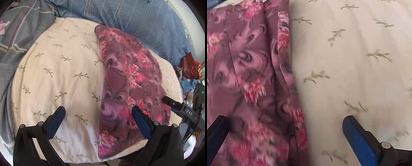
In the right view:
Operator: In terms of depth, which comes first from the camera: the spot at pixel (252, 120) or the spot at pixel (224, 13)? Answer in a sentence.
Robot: That's the spot at pixel (252, 120).
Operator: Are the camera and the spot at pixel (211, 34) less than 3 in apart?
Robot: nope
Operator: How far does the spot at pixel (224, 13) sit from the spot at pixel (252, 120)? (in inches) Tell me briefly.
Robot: Around 6.4 in.
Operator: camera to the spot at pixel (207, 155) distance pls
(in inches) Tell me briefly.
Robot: Somewhere near 2.3 in.
